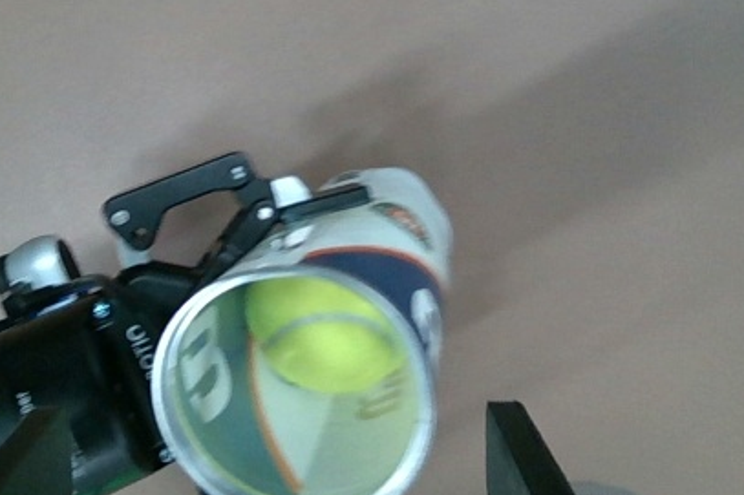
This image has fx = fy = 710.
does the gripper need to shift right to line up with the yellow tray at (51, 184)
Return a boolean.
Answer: This photo doesn't show any yellow tray.
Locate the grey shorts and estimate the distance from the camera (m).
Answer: I can't spot any grey shorts.
